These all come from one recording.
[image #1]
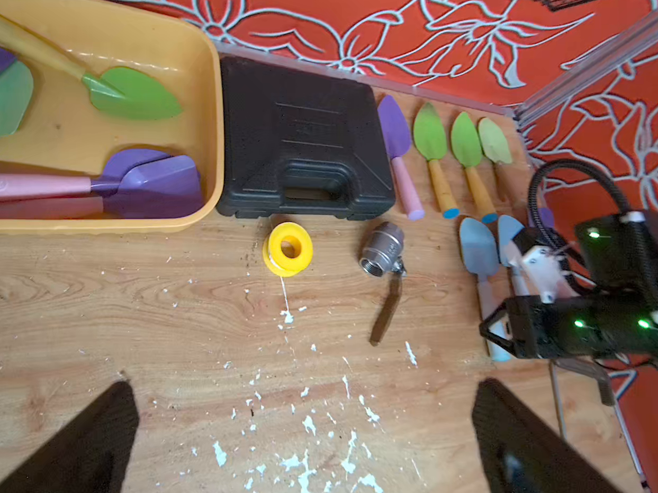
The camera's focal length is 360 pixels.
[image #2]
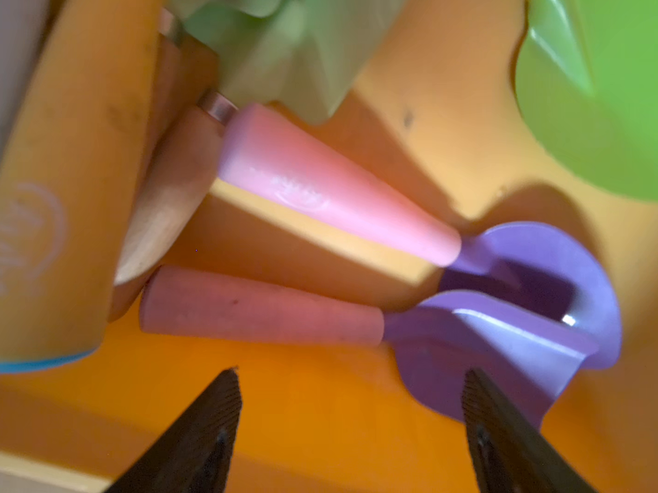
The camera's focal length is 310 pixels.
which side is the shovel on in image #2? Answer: Right.
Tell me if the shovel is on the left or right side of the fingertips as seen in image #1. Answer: Left.
